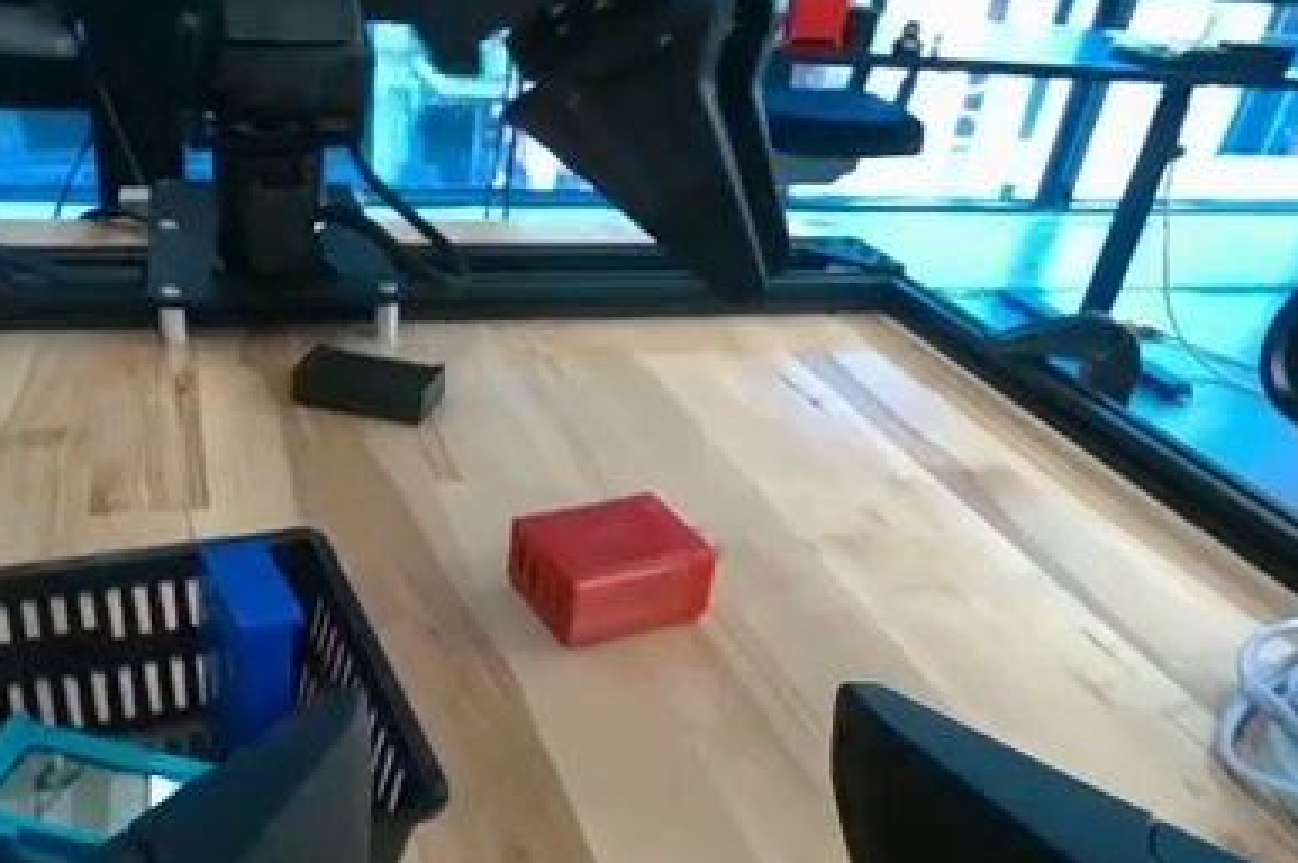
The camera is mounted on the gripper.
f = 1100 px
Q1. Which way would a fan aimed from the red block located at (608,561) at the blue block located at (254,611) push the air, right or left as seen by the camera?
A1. left

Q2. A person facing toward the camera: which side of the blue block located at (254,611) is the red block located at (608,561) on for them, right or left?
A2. left

